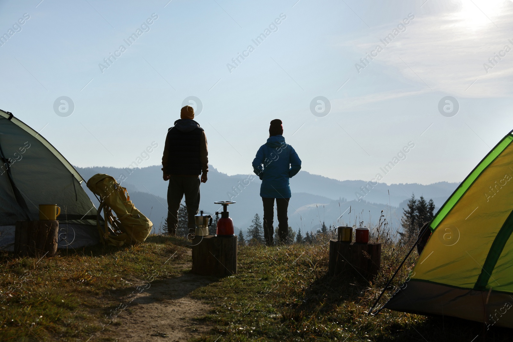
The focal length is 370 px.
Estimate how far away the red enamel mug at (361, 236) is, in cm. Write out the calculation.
Edges: (362, 227), (362, 243)
Physical size ≈ 22.3 cm
Apparent size = 243 - 227 = 16 px
Depth = focal length · physical size / apparent size = 370 · 22.3 / 16 = 515.7 cm
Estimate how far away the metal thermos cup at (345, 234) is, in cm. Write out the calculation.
Edges: (344, 226), (344, 241)
Physical size ≈ 22.4 cm
Apparent size = 241 - 226 = 15 px
Depth = focal length · physical size / apparent size = 370 · 22.4 / 15 = 552.5 cm
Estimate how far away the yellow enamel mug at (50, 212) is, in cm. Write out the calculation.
Edges: (39, 212), (60, 212)
Physical size ≈ 32.0 cm
Apparent size = 60 - 39 = 21 px
Depth = focal length · physical size / apparent size = 370 · 32.0 / 21 = 563.8 cm
